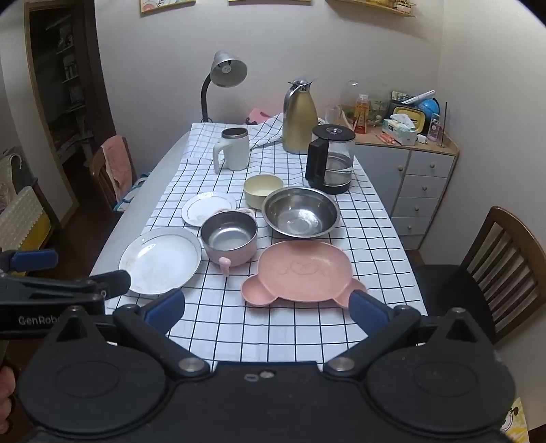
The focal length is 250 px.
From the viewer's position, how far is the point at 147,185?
2.643ft

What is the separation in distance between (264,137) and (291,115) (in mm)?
184

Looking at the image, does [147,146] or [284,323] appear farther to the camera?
[147,146]

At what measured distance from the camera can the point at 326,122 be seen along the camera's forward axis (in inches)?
39.67

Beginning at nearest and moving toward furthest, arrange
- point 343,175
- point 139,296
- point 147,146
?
point 139,296 → point 343,175 → point 147,146

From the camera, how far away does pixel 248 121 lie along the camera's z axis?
1.143 meters

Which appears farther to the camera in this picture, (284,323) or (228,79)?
(228,79)

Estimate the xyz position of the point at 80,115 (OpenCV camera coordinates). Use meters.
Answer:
(-2.440, -1.507, 2.346)

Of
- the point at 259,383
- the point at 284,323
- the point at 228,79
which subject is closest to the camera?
the point at 259,383

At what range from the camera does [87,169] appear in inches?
101.07

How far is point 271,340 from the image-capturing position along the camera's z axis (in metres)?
0.420

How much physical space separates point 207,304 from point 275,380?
0.455m

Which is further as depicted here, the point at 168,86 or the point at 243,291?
the point at 168,86

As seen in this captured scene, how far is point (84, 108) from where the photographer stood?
7.422 ft

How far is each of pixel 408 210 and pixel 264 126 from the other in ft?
2.816

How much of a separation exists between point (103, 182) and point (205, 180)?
643mm

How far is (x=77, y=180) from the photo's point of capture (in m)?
2.377

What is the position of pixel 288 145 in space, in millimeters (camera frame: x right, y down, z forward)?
(77, -333, 933)

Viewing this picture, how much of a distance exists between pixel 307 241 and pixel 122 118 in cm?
129.9

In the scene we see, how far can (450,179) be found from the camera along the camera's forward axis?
1060 millimetres

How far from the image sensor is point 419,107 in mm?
1033

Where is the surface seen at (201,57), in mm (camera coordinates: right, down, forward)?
(-327, -852, 995)

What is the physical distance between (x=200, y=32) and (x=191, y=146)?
0.616m
